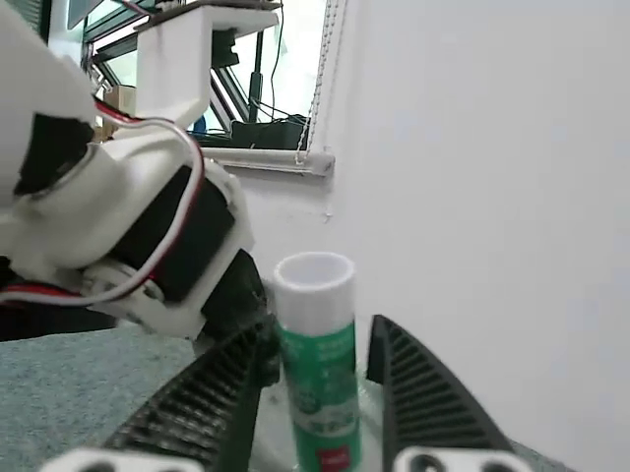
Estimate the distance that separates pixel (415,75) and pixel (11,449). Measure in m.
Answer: Somewhere around 0.525 metres.
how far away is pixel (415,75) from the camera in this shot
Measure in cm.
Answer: About 52.9 centimetres.
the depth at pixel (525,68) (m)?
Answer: Close to 0.440 metres.
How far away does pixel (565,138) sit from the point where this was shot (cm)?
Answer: Looks like 41.3 centimetres.
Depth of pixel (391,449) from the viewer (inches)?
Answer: Approximately 3.1 inches.
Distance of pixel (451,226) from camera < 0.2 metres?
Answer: no
